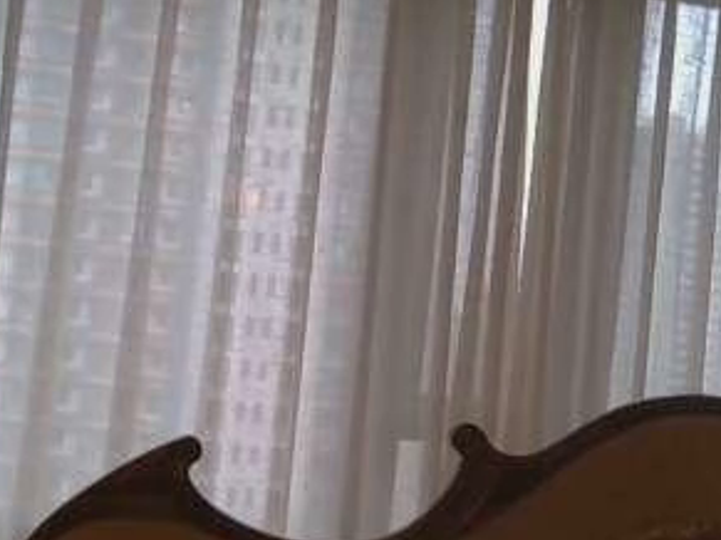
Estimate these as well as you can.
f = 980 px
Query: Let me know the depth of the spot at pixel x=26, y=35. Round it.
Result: 96 in
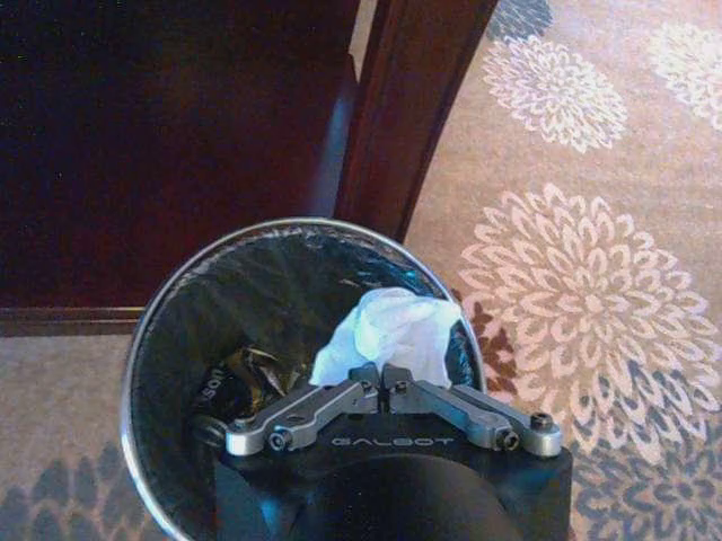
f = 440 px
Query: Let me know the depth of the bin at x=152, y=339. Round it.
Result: 11 in
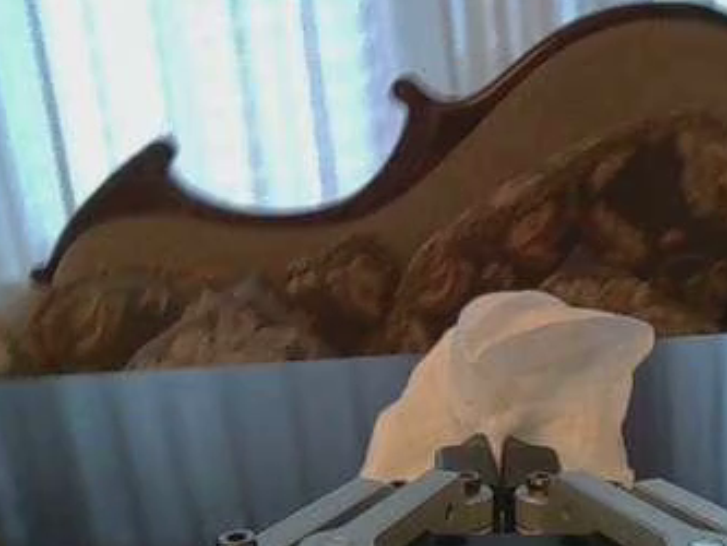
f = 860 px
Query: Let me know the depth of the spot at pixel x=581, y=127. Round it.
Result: 65 in
